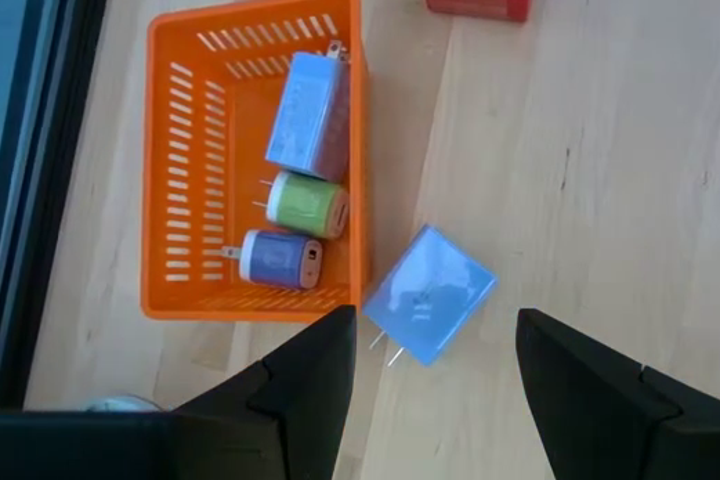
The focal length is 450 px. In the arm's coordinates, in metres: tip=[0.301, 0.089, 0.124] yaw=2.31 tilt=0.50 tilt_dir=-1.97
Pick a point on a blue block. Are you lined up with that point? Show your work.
Blue block: at (437, 285)
Spot straight below the gripper: (467, 311)
Error right in the picture ~ -0.014 m
Error up in the picture ~ 0.011 m
Picture right, in the arm's axes = (cos(yaw), sin(yaw)) = (cos(2.31), sin(2.31)) = (-0.674, 0.739)
Picture up, in the arm's axes = (-sin(yaw), cos(yaw)) = (-0.739, -0.674)
Move = error right * picture right + error up * picture up = -0.014 * (-0.674, 0.739) + 0.011 * (-0.739, -0.674) = (0.001, -0.018) m
Goal = tip + move = (0.301, 0.089) + (0.001, -0.018) = (0.302, 0.071) m
Distance to move = sqrt(0.001**2 + (-0.018)**2) = 0.018 m
Lined up (within 0.02 m)? 0.018 < 0.02, so yes
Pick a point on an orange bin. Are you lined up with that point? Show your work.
Orange bin: at (221, 49)
Spot straight below the gripper: (467, 311)
Error right in the picture ~ -0.129 m
Error up in the picture ~ 0.142 m
Picture right, in the arm's axes = (cos(yaw), sin(yaw)) = (cos(2.31), sin(2.31)) = (-0.674, 0.739)
Picture up, in the arm's axes = (-sin(yaw), cos(yaw)) = (-0.739, -0.674)
Move = error right * picture right + error up * picture up = -0.129 * (-0.674, 0.739) + 0.142 * (-0.739, -0.674) = (-0.018, -0.191) m
Goal = tip + move = (0.301, 0.089) + (-0.018, -0.191) = (0.283, -0.102) m
Distance to move = sqrt((-0.018)**2 + (-0.191)**2) = 0.192 m
Lined up (within 0.02 m)? 0.192 >= 0.02, so no
